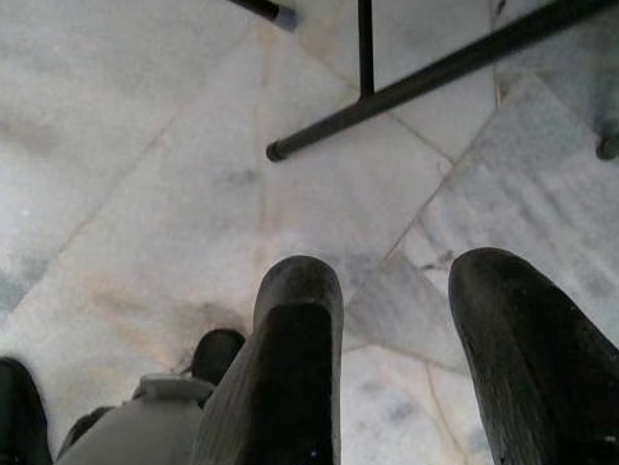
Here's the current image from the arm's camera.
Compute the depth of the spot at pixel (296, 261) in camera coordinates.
4.1 inches

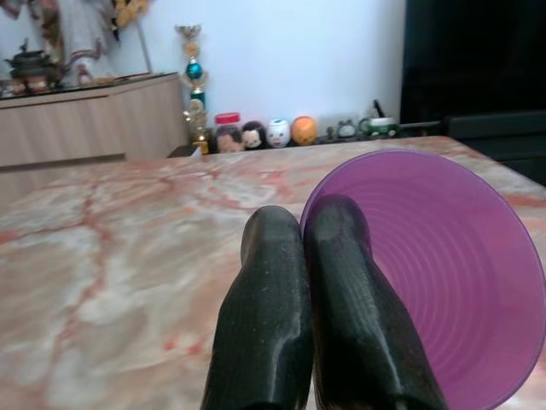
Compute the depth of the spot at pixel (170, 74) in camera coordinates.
49.6 inches

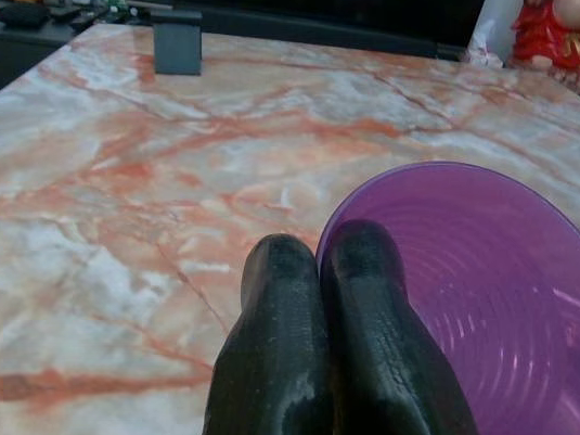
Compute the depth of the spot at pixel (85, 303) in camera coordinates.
10.9 inches

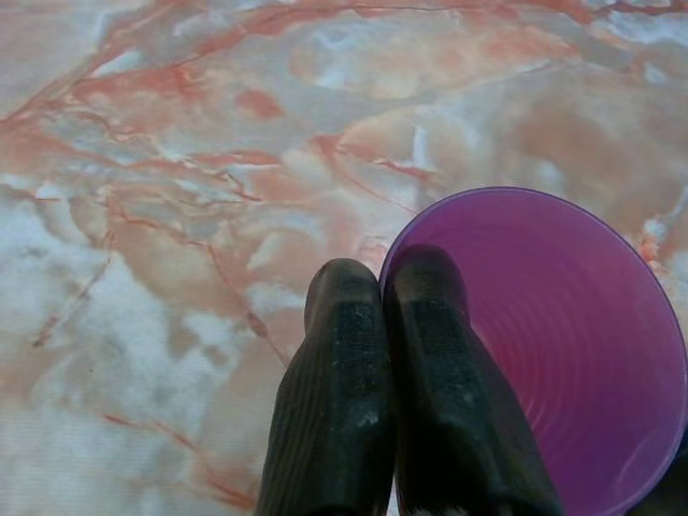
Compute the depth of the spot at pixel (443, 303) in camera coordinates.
3.0 inches

